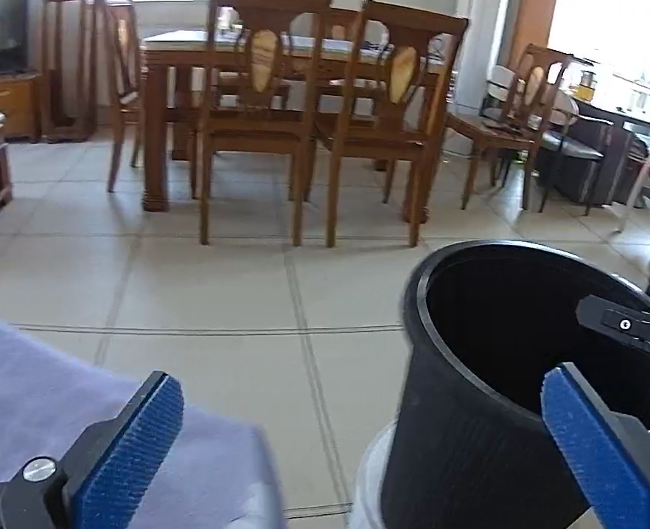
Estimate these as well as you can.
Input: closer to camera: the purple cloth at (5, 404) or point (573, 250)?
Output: The purple cloth at (5, 404)
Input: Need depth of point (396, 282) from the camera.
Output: Approximately 173 cm
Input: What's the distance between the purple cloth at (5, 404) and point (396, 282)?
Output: Approximately 159 cm
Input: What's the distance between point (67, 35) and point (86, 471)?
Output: Approximately 358 cm
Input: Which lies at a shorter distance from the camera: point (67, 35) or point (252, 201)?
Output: Point (252, 201)
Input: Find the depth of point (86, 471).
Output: Approximately 7 cm
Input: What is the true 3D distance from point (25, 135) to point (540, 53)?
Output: Approximately 350 cm
